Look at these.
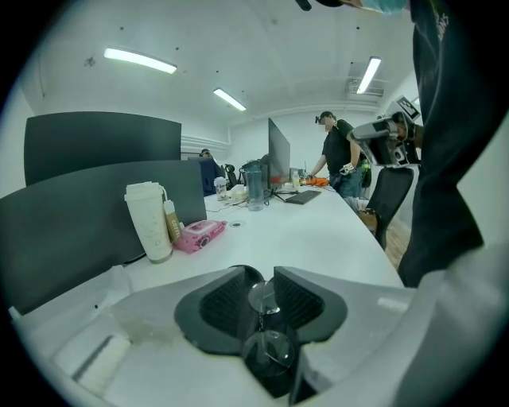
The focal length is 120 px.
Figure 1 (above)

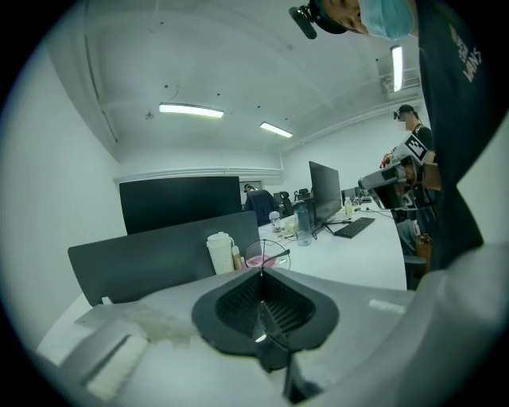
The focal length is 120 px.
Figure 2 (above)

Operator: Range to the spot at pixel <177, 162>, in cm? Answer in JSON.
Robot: {"result_cm": 262.9}
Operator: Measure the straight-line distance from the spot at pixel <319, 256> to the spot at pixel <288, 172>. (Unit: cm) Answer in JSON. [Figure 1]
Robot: {"result_cm": 93.3}
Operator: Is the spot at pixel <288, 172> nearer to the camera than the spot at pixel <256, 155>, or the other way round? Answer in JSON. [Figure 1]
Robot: {"result": "spot at pixel <288, 172>"}
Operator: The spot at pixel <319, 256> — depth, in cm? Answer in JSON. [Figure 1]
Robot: {"result_cm": 25.1}
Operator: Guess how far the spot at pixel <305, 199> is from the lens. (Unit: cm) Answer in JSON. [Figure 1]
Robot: {"result_cm": 72.9}
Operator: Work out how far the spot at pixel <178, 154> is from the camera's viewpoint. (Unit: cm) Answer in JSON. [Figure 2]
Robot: {"result_cm": 264.2}
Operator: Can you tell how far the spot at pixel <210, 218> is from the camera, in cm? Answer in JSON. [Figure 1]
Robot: {"result_cm": 53.4}
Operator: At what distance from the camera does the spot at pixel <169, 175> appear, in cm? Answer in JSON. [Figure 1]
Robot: {"result_cm": 30.4}
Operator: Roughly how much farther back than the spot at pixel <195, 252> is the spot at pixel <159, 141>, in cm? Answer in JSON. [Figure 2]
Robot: {"result_cm": 195.0}
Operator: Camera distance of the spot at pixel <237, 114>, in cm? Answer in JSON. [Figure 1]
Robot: {"result_cm": 353.0}
